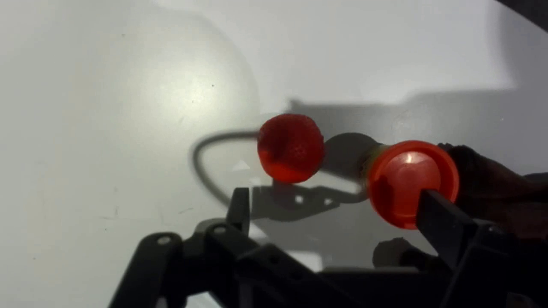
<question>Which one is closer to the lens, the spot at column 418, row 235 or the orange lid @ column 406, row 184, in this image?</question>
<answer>orange lid @ column 406, row 184</answer>
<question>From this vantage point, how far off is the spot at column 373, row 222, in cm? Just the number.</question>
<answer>23.9</answer>
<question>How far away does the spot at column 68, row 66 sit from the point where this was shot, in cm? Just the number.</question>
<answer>22.0</answer>
